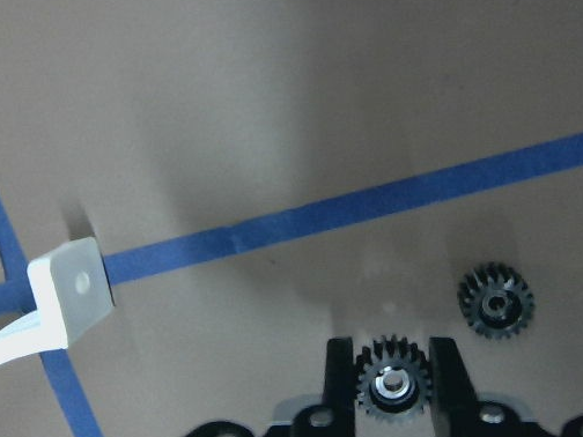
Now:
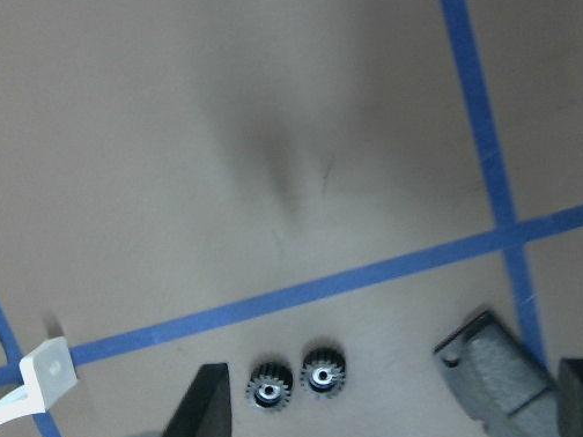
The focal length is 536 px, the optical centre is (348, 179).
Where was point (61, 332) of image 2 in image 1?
[91, 231]
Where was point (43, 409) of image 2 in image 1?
[65, 344]
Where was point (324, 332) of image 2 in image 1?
[495, 237]
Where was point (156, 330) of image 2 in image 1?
[238, 231]
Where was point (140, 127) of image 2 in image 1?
out of view
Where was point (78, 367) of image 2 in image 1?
[114, 286]
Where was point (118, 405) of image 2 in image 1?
[173, 346]
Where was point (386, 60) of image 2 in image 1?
out of view
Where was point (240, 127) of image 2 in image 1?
out of view
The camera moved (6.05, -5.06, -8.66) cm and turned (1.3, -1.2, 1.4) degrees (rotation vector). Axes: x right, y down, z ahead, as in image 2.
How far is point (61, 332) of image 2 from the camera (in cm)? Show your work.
Match in image 1: (91, 231)
Lens distortion: small
Corrected for the turn = (91, 231) rotated by (-1.3, 1.2, -1.4) degrees = (106, 249)
Disparity in y = 249 − 332 = -83 px
Pixels from centre = 249 − 179 = 70 px
Depth = (focal length × move down − pixels from centre × move ahead) ÷ disparity = (536 × (-5.06) − 70 × (-8.66)) ÷ (-83) = (-2712.16 − (-606.2)) ÷ (-83) = -2105.96 ÷ (-83) = 25.4 cm
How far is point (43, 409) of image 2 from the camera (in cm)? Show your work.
Match in image 1: (65, 344)
Lens distortion: small
Corrected for the turn = (65, 344) rotated by (-1.3, 1.2, -1.4) degrees = (81, 362)
Disparity in y = 362 − 409 = -47 px
Pixels from centre = 362 − 179 = 183 px
Depth = (focal length × move down − pixels from centre × move ahead) ÷ disparity = (536 × (-5.06) − 183 × (-8.66)) ÷ (-47) = (-2712.16 − (-1584.78)) ÷ (-47) = -1127.38 ÷ (-47) = 24.0 cm
